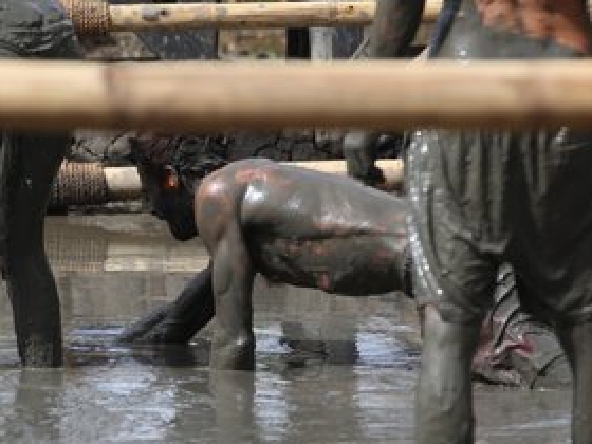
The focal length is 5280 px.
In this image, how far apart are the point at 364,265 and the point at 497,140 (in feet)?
13.7

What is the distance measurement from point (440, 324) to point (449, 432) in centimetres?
24

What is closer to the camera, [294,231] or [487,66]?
[487,66]

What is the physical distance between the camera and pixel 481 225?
11105 millimetres

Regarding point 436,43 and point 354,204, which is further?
point 354,204

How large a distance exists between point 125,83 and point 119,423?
5.73 m

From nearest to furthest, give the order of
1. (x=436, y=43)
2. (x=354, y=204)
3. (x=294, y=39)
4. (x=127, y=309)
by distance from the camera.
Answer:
(x=436, y=43)
(x=354, y=204)
(x=127, y=309)
(x=294, y=39)

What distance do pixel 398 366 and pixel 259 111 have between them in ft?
25.5

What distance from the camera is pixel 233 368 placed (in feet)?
50.7

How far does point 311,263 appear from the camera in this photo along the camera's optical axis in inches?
602

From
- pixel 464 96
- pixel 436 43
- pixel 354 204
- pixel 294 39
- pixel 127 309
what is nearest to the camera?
pixel 464 96

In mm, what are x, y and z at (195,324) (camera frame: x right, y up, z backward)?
(-318, -325, -16720)

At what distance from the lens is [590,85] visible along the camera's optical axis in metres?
8.38

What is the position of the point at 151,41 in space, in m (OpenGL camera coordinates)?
(-0.62, 0.77, -22.58)

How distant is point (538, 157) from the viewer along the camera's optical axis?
11.1 metres

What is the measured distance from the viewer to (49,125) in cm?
835

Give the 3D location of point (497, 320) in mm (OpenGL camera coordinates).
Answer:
(587, -286, -15369)

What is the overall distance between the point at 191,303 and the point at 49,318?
0.94 metres

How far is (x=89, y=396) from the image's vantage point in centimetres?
1484

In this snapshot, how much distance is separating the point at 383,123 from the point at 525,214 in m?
2.75

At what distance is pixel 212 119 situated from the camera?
831cm

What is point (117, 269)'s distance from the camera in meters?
20.2

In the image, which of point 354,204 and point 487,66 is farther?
point 354,204
